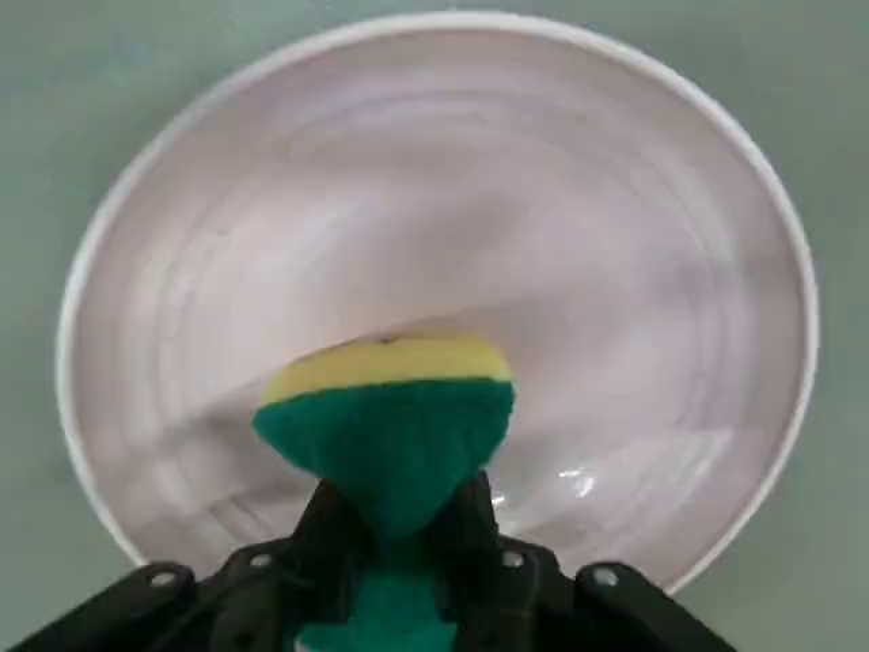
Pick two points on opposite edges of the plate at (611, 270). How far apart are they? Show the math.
Real size ≈ 18.8 cm
Opposite edges: (70, 282), (814, 310)
Size in the image = √((814 − 70)² + (310 − 282)²) = 745 px
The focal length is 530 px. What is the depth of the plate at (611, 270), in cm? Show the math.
Distance = focal length × real size / size in the image = 530 × 18.8 / 745 = 13.4 cm
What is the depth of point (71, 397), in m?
0.133
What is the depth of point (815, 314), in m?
0.138
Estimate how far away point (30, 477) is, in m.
0.164
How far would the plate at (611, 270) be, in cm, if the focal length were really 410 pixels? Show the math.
Distance = focal length × real size / size in the image = 410 × 18.8 / 745 = 10.3 cm
